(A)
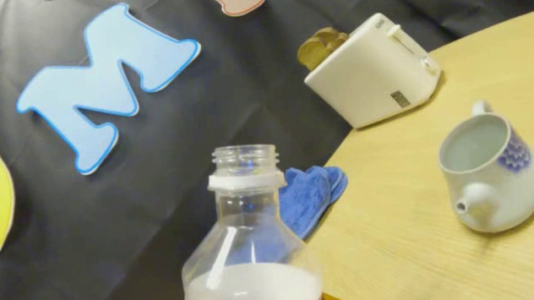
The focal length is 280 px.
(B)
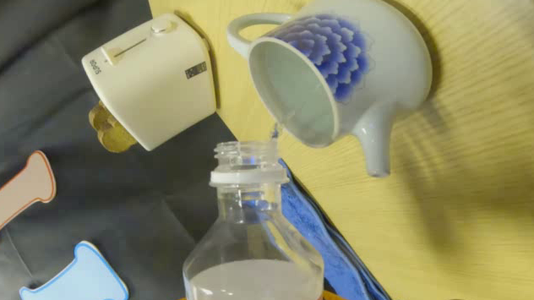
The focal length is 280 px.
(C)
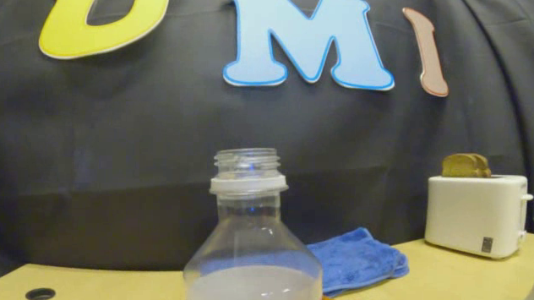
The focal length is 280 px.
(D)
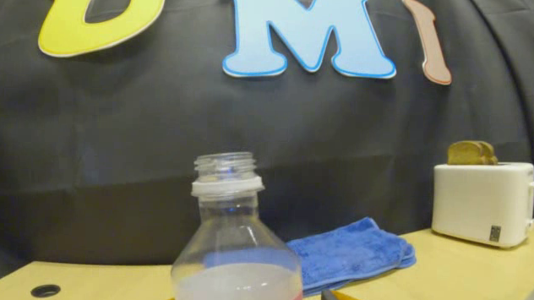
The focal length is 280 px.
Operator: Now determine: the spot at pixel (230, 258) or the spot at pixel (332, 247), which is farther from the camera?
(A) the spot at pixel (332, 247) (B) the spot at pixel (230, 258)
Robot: (A) the spot at pixel (332, 247)
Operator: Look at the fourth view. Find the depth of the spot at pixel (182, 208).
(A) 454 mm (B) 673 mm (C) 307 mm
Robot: (A) 454 mm
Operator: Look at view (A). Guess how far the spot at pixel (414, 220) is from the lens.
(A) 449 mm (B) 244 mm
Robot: (B) 244 mm
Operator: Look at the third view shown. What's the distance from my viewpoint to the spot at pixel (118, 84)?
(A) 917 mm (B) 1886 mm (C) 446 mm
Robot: (C) 446 mm
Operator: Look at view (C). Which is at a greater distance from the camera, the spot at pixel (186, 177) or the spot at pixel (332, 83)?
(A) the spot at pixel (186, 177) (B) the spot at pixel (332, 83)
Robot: (B) the spot at pixel (332, 83)
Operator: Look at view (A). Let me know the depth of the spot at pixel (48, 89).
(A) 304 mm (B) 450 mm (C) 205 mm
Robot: (B) 450 mm
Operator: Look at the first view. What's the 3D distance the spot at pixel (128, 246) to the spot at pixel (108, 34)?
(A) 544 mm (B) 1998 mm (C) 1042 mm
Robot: (A) 544 mm
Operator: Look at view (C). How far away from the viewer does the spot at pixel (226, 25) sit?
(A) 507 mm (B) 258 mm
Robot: (A) 507 mm
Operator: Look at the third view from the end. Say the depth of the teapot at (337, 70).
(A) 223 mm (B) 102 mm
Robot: (B) 102 mm
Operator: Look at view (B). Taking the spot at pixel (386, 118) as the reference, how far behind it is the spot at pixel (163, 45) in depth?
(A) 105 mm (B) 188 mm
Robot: (B) 188 mm
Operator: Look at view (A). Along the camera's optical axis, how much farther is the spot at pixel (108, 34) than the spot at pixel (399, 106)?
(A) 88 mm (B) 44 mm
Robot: (A) 88 mm
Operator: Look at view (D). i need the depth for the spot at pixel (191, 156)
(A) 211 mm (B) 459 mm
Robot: (B) 459 mm
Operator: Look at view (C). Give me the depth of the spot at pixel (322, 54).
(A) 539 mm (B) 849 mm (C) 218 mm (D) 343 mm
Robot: (A) 539 mm
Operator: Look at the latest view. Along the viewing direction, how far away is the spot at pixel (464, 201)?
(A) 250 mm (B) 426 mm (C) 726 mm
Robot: (B) 426 mm
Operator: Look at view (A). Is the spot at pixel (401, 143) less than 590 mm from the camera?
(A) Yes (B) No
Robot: (A) Yes
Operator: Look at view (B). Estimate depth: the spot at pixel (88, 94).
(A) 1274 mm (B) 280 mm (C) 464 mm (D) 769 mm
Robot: (C) 464 mm
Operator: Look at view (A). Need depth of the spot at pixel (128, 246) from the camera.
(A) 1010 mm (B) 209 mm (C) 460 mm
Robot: (C) 460 mm
